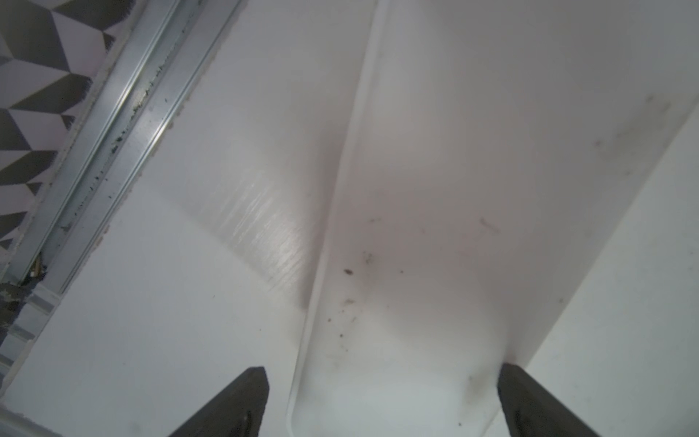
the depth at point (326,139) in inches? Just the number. 4.0
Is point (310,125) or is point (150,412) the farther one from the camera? point (150,412)
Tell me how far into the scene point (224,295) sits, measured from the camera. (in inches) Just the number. 5.1
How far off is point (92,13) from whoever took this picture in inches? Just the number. 4.1
